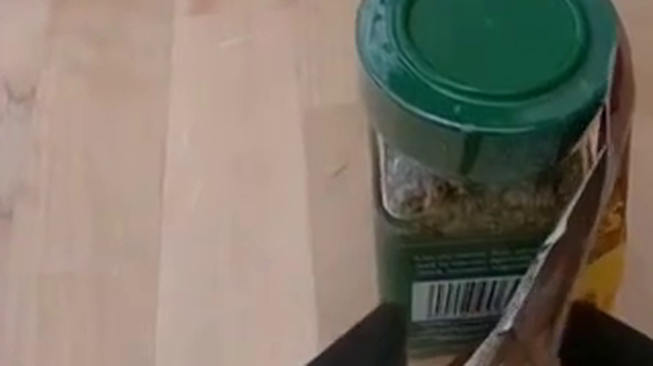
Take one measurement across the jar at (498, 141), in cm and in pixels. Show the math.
Real size ≈ 3.7 cm
Edges: (372, 153), (595, 133)
Size in the image = √((595 − 372)² + (153 − 133)²) = 224 px
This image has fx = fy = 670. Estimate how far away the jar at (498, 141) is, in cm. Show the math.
Distance = focal length × real size / size in the image = 670 × 3.7 / 224 = 11.1 cm
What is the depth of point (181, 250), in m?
0.20
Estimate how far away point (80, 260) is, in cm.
20.2
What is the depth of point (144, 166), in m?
0.22
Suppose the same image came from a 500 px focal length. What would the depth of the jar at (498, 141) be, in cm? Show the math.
Distance = focal length × real size / size in the image = 500 × 3.7 / 224 = 8.3 cm
